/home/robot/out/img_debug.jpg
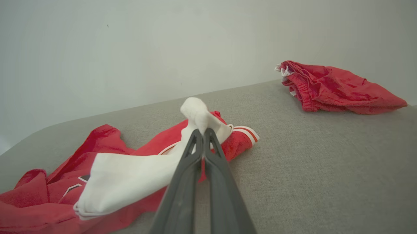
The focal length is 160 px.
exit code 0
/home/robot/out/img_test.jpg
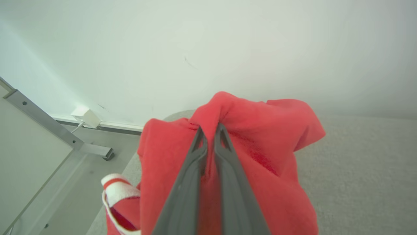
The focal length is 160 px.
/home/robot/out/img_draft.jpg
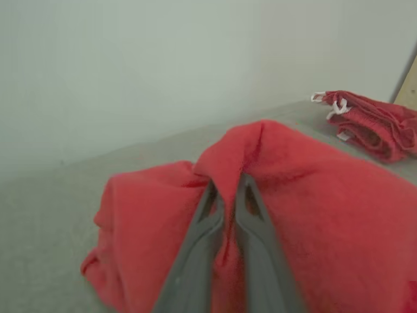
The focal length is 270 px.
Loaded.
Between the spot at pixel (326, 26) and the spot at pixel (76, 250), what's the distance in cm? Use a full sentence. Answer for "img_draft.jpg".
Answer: The spot at pixel (76, 250) lies at a distance from the spot at pixel (326, 26) of about 75.1 centimetres.
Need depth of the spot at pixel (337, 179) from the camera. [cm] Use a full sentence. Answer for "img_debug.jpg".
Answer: Seen from the camera, the spot at pixel (337, 179) lies at a depth of 17.6 centimetres.
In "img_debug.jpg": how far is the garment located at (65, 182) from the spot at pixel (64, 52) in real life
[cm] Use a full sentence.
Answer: From the spot at pixel (64, 52) to the garment located at (65, 182) it is 60.5 centimetres.
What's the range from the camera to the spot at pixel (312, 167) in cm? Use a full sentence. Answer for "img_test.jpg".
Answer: The range from the camera to the spot at pixel (312, 167) is 18.1 centimetres.
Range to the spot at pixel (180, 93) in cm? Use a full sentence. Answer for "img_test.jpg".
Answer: From the lens, the spot at pixel (180, 93) is about 43.3 centimetres away.
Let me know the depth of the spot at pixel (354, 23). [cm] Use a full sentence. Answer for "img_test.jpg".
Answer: The camera sees the spot at pixel (354, 23) at a depth of 24.4 centimetres.
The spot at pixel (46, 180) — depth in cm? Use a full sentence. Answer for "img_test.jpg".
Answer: The image puts the spot at pixel (46, 180) at a depth of 58.2 centimetres.
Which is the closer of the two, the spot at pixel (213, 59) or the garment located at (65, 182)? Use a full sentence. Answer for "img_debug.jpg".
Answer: Comparing the spot at pixel (213, 59) and the garment located at (65, 182), the smaller distance from the camera belongs to the garment located at (65, 182).
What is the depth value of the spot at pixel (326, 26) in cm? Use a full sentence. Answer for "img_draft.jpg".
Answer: The distance from the camera to the spot at pixel (326, 26) comes out to 67.5 centimetres.
